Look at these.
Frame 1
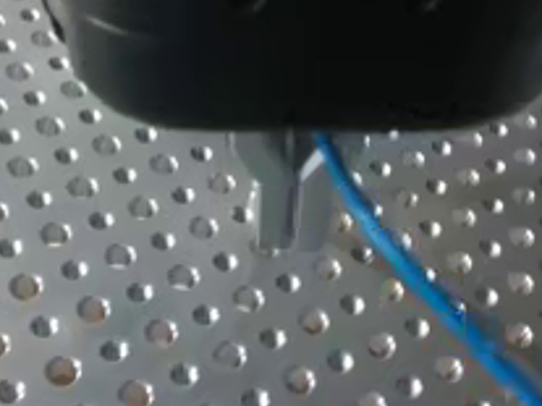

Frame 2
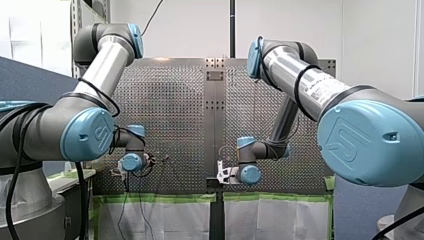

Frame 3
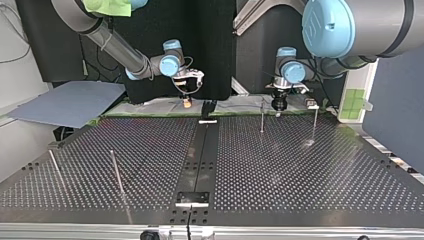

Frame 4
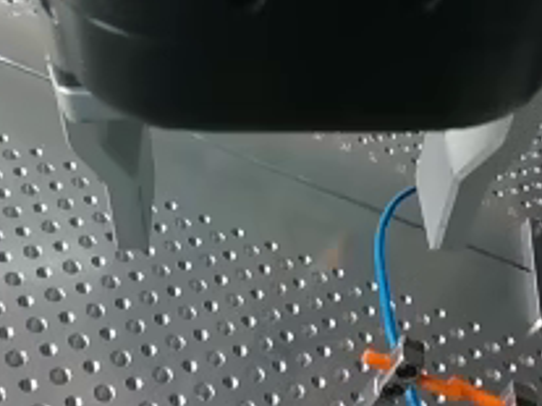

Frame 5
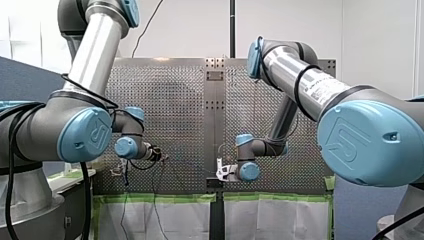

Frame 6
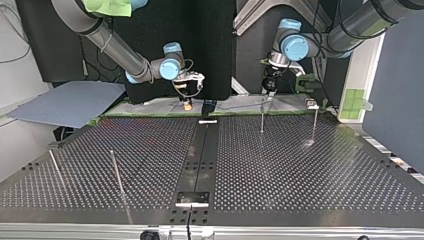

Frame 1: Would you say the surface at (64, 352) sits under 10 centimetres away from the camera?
no
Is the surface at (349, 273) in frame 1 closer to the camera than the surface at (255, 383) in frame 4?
yes
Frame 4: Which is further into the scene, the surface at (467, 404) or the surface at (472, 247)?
surface at (472, 247)
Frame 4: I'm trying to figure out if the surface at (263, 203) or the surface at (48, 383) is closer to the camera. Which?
surface at (48, 383)
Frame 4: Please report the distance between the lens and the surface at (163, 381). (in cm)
35.2
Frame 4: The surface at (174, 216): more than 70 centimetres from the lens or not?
no
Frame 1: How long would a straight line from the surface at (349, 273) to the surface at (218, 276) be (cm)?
4.1
